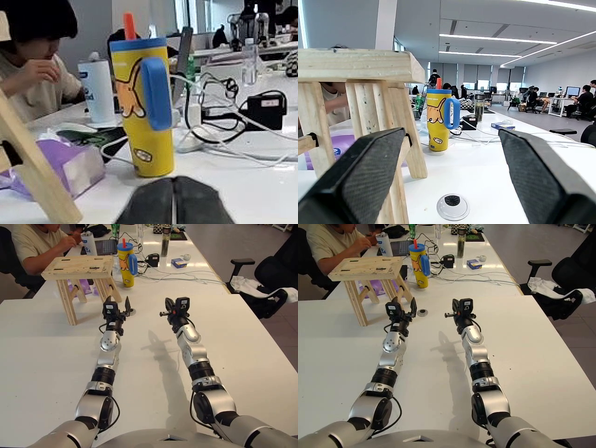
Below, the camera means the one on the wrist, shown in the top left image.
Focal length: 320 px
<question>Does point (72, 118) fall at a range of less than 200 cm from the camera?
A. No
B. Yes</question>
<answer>B</answer>
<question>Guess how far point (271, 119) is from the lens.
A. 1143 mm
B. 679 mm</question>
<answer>B</answer>
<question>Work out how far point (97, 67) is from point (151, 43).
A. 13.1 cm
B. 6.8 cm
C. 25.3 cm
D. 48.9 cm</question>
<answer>D</answer>
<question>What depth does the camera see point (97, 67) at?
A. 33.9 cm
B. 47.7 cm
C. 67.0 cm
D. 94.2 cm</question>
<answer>D</answer>
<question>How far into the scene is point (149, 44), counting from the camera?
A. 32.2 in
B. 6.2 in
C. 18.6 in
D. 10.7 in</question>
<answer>C</answer>
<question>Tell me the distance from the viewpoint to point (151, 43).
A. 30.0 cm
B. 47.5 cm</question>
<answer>B</answer>
